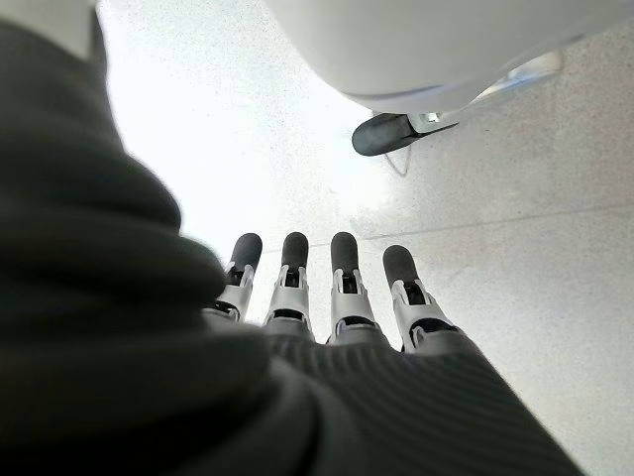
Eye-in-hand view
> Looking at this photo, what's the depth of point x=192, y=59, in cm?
approximately 56.6 centimeters
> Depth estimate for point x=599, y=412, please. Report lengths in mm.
approximately 531 millimeters
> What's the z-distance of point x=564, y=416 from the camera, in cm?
approximately 55.2 centimeters
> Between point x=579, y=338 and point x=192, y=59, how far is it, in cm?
approximately 87.7 centimeters
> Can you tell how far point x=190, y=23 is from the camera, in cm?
approximately 54.9 centimeters
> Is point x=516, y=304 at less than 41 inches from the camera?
yes
